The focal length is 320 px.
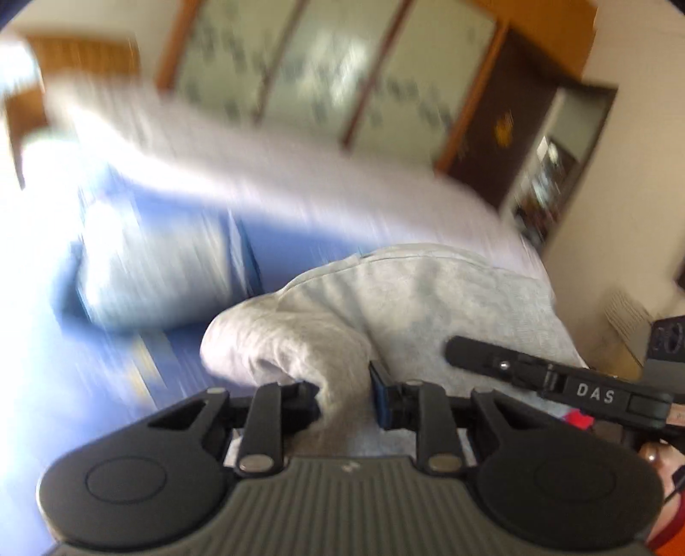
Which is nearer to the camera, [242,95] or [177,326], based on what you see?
[177,326]

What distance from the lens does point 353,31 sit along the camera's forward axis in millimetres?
1597

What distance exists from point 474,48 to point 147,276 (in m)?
2.520

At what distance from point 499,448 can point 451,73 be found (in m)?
2.493

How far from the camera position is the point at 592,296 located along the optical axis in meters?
1.649

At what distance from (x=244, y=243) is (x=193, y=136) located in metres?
0.874

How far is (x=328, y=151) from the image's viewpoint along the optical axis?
1.414m

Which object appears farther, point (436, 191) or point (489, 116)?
point (489, 116)

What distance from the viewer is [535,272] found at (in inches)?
41.67

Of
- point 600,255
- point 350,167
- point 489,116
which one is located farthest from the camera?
point 489,116

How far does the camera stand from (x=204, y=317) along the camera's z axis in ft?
1.371

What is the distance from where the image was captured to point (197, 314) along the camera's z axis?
412 mm

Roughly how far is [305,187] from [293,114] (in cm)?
133.6

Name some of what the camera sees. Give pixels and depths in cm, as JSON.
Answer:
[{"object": "blue bedspread", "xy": [179, 376], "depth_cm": 35.6}]

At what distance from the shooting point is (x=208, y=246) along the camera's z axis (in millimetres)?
439

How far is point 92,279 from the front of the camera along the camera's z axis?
0.320 meters

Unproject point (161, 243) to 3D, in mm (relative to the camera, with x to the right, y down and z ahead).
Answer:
(-274, -75, 406)

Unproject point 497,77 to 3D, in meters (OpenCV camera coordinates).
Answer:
(1.163, -1.723, 1.899)
